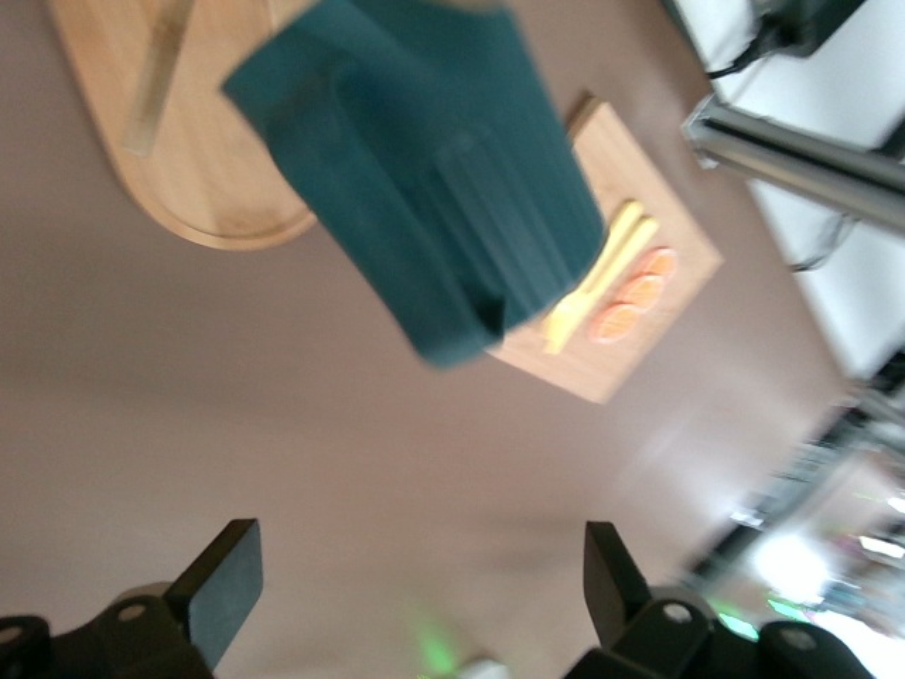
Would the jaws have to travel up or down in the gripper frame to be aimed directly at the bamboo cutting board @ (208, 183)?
Up
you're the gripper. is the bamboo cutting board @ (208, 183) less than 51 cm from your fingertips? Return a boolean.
True
